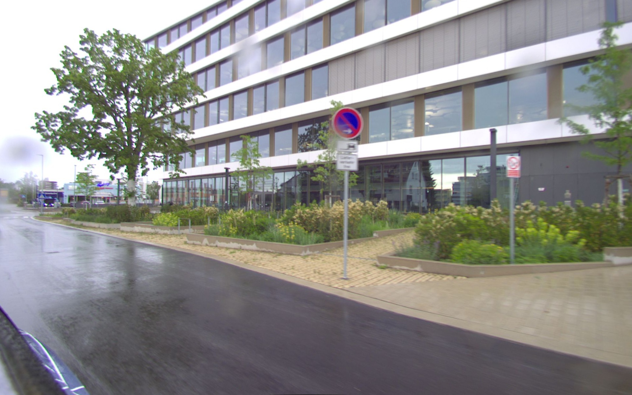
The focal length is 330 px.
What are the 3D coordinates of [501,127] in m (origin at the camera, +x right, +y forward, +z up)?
(11.75, 20.25, 4.14)

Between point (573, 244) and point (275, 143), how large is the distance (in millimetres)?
29202

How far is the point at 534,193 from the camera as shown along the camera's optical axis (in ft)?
66.9

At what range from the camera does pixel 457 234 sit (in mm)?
8198

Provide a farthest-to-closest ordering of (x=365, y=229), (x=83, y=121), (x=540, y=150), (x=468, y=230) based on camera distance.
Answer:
(x=83, y=121)
(x=540, y=150)
(x=365, y=229)
(x=468, y=230)

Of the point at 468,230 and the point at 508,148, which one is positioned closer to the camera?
the point at 468,230

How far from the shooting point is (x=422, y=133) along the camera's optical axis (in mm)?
24016

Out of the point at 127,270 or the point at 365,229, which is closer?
the point at 365,229

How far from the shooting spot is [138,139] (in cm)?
2444

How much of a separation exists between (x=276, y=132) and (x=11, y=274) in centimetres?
3033

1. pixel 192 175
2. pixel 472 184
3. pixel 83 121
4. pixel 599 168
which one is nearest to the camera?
pixel 599 168

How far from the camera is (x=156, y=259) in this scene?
16.9m

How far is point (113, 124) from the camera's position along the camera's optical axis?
85.7 ft

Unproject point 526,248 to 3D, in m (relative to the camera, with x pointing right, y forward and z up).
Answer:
(5.59, 8.53, -1.31)

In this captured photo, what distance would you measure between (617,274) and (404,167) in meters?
4.97

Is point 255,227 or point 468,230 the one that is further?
point 255,227

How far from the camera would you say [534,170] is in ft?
67.2

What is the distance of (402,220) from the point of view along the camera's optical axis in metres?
17.5

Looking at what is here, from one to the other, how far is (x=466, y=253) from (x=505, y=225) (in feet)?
11.3

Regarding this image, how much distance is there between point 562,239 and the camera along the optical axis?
7.84 m

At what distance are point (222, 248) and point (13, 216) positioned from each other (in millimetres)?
68256

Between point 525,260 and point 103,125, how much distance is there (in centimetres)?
2982

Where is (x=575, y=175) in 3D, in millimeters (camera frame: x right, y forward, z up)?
(15333, 19061, 1152)
